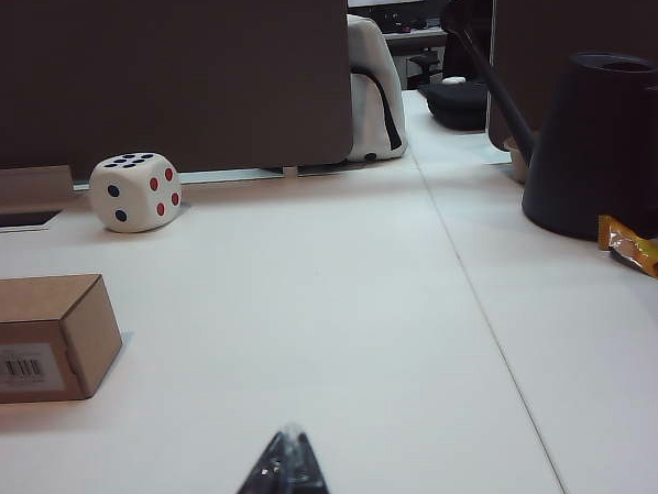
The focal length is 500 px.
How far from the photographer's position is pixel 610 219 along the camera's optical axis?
1.628 ft

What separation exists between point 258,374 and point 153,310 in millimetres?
146

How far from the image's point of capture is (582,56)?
0.527 metres

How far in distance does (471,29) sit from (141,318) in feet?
1.802

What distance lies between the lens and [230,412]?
338 millimetres

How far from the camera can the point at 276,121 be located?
28.87 inches

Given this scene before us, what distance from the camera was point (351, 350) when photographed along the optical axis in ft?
1.269

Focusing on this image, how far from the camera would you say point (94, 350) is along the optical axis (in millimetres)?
368

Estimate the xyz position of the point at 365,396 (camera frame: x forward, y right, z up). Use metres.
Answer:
(0.341, 0.025, -0.102)

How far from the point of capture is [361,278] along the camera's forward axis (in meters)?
0.484

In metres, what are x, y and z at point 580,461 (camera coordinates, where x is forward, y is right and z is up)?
(0.283, 0.142, -0.121)

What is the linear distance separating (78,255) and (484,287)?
448 mm

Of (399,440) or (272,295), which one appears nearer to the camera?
(399,440)

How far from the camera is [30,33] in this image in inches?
26.55

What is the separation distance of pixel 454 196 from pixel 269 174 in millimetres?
307

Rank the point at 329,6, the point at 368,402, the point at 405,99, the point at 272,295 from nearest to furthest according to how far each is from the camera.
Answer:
the point at 368,402 < the point at 272,295 < the point at 329,6 < the point at 405,99

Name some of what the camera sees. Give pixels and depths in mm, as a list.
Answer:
- black watering can (607, 142): 485 mm

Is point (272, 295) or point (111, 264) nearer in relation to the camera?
point (272, 295)
